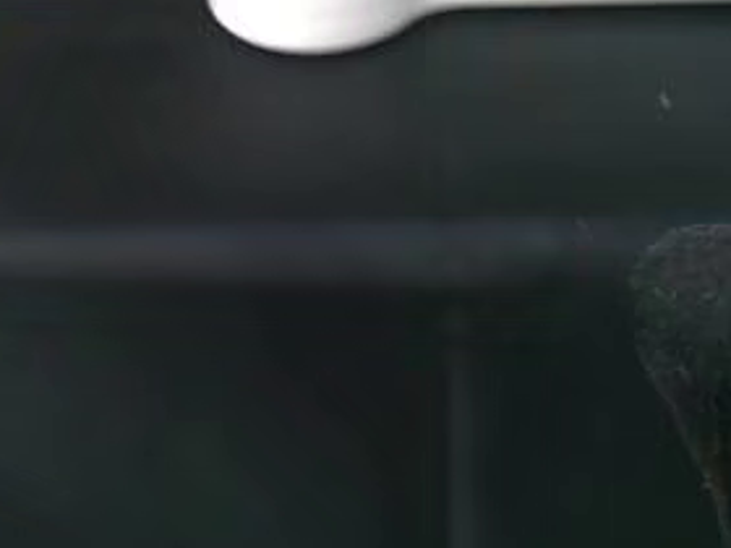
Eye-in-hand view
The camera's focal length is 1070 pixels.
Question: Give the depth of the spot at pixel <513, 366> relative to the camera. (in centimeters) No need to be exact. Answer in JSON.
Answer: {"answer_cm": 20}

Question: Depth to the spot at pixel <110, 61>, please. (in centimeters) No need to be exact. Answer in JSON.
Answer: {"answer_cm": 25}

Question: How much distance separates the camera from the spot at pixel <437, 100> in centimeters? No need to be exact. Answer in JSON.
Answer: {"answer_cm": 23}

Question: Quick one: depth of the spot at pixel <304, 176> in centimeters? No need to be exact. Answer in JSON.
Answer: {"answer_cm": 21}

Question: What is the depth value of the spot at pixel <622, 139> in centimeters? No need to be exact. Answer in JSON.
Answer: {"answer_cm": 22}

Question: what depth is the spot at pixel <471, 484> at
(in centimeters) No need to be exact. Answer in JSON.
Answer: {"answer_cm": 21}

